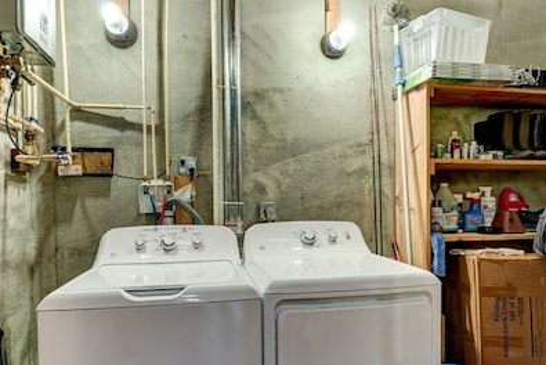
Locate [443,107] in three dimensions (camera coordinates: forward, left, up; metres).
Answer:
(2.49, -1.13, 0.49)

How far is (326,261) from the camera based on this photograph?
5.64 ft

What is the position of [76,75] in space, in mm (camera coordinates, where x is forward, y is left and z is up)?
(2079, 1163, 624)

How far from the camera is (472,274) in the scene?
6.72ft

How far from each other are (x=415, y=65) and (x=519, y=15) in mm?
1026

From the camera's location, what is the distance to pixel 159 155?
7.05ft

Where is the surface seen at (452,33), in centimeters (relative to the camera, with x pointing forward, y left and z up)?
(212, -100, 83)

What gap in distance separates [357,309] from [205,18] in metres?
1.89

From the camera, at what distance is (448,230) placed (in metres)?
2.21

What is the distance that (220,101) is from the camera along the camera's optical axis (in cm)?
211

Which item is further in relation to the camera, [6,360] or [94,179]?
[94,179]

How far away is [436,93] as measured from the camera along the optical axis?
90.2 inches

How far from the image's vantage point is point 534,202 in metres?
2.57

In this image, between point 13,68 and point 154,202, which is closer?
point 13,68

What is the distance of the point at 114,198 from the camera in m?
2.08

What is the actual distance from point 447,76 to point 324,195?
0.95m

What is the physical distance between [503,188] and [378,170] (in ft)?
2.90

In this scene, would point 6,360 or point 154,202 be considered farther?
point 154,202

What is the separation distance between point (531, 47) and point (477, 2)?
488 millimetres

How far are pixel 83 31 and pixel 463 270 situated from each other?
264cm

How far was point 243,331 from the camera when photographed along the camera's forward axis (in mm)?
1222
